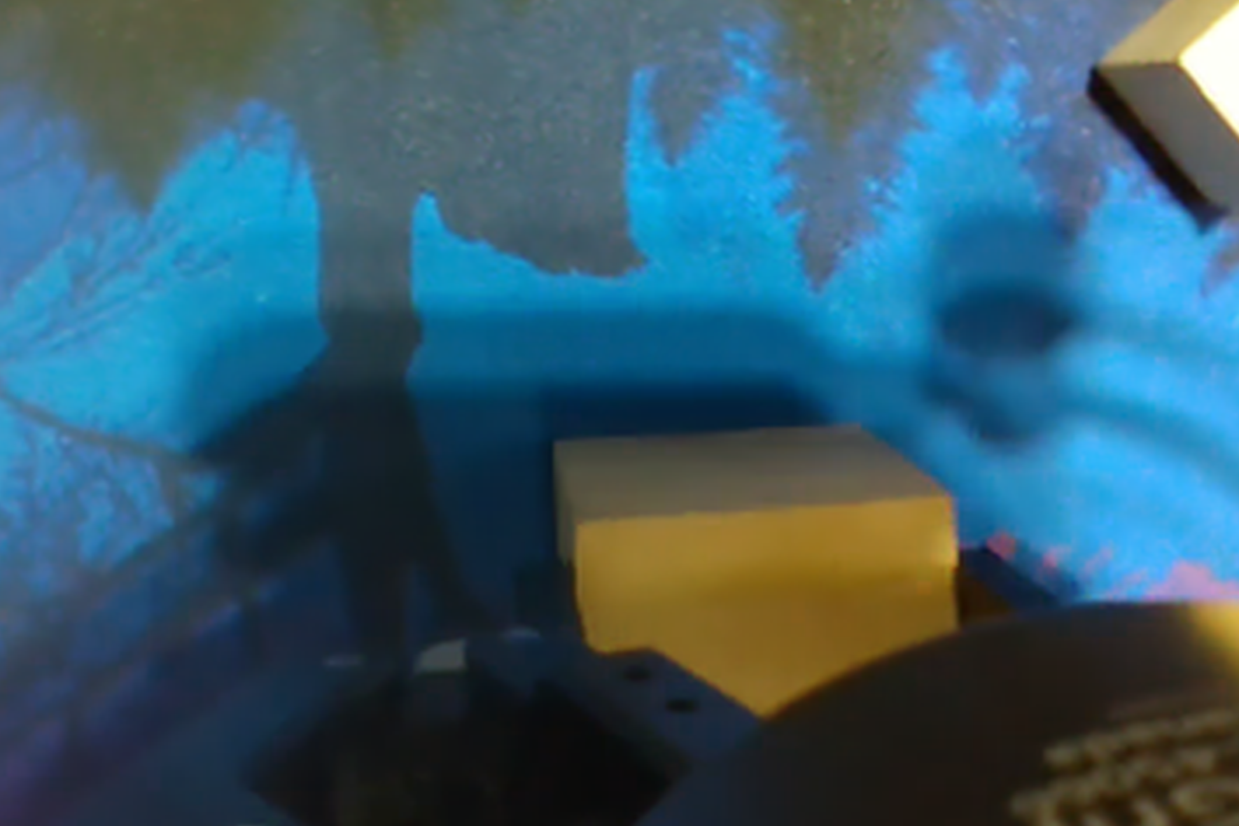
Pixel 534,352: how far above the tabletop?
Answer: 0.0 centimeters
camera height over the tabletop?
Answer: 24.4 centimeters
